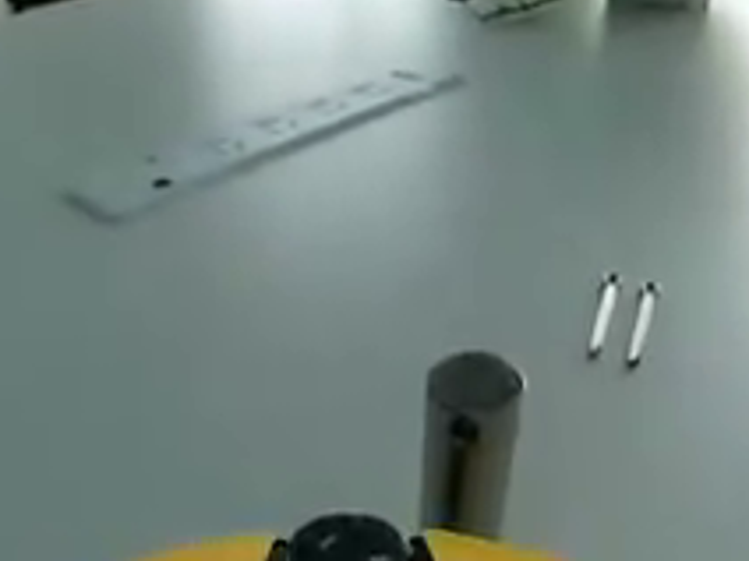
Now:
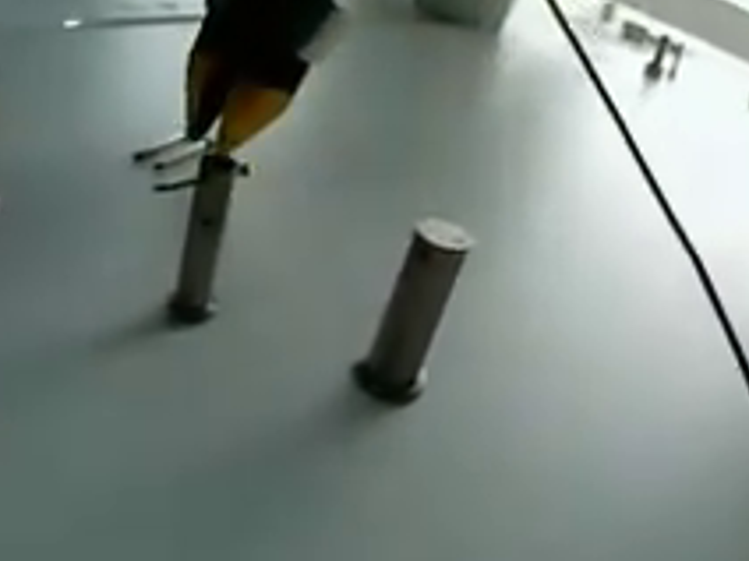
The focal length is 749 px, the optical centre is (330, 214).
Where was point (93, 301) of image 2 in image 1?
out of view
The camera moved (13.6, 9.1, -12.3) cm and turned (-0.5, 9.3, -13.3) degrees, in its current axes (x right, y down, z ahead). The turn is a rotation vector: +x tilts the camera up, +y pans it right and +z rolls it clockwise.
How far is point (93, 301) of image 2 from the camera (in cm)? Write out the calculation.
Same point in image 1: out of view, so can't triangulate
Estimated depth ~ 26.8 cm
